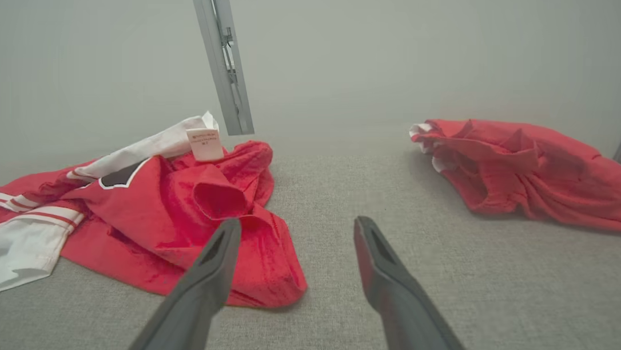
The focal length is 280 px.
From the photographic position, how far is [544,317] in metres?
0.168

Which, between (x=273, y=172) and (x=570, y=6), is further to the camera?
(x=570, y=6)

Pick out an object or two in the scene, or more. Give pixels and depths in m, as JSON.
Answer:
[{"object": "garment", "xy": [184, 212], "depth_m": 0.207}]

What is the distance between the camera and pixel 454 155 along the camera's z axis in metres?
0.280

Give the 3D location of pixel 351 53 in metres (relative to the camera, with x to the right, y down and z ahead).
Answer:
(0.093, -0.274, 0.652)

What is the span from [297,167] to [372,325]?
0.195 metres

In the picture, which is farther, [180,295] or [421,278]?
[421,278]

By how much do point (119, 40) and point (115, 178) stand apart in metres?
0.602

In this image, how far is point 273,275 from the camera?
168mm

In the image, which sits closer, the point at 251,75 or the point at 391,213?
the point at 391,213

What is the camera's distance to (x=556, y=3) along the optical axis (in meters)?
0.570

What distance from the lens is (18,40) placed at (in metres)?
0.639

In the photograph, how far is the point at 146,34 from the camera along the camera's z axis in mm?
639

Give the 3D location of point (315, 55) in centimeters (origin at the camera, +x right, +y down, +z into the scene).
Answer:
(1.2, -27.6, 66.0)

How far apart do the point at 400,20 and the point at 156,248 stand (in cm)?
63.7

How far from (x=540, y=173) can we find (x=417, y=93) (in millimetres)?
512

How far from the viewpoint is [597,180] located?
0.207m

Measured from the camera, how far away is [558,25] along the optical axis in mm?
592
